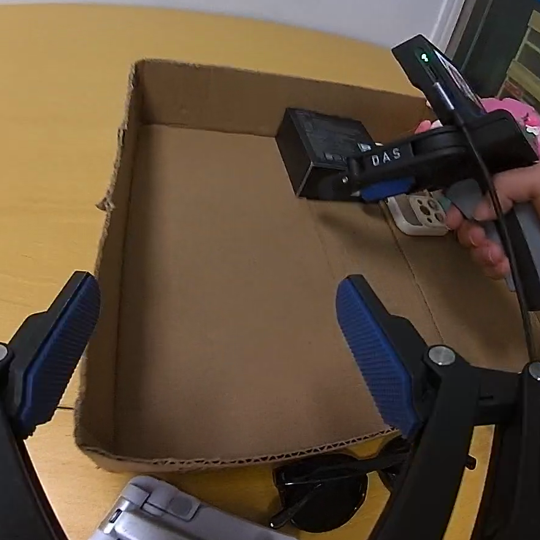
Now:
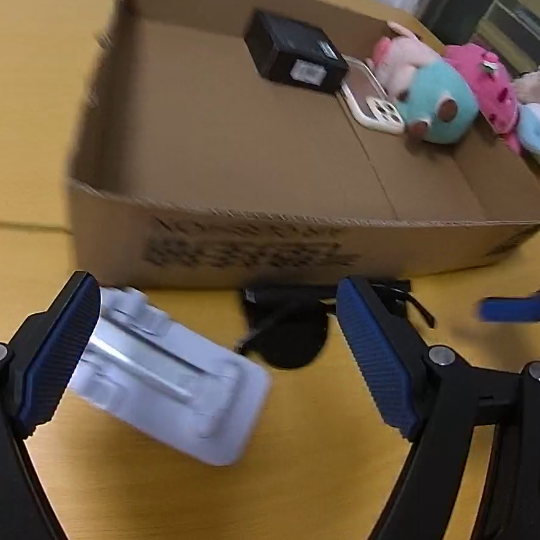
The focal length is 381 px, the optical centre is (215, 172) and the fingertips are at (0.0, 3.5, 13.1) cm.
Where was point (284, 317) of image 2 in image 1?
[321, 495]
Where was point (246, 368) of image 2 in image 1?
out of view
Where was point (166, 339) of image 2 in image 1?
[195, 523]
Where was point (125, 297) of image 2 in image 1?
[153, 487]
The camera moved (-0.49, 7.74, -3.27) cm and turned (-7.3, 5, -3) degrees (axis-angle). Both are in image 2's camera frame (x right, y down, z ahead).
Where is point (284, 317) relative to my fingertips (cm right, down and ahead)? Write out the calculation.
Match in image 1: (321, 495)
Lens distortion: too large to triangulate
Depth by eye ≈ 21.9 cm
Right of the camera ≈ 4.3 cm
Down from the camera ≈ 8.9 cm
Offset = (right, down, depth) - fingertips = (4.3, 8.9, 21.9) - (0.0, 3.5, 13.1) = (4.3, 5.4, 8.8) cm
Would the fingertips close on that exact spot? no
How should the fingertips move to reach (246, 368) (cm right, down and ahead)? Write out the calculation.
Match in image 1: out of view, so can't triangulate
Depth by eye ≈ 18.7 cm
Right of the camera ≈ 1.7 cm
Down from the camera ≈ 10.6 cm
Offset = (right, down, depth) - fingertips = (1.7, 10.6, 18.7) - (0.0, 3.5, 13.1) = (1.7, 7.1, 5.6) cm
Would the fingertips close on that exact spot? no
